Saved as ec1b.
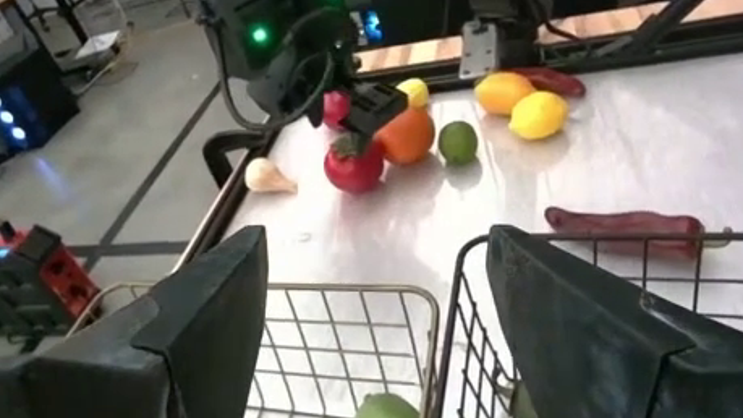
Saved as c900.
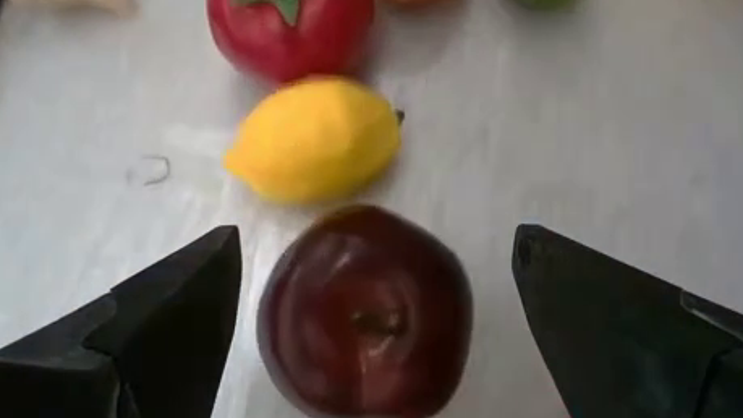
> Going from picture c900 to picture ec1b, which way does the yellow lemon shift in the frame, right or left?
Right.
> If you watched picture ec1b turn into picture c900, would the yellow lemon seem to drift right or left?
Left.
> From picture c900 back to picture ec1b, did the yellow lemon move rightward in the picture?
Yes.
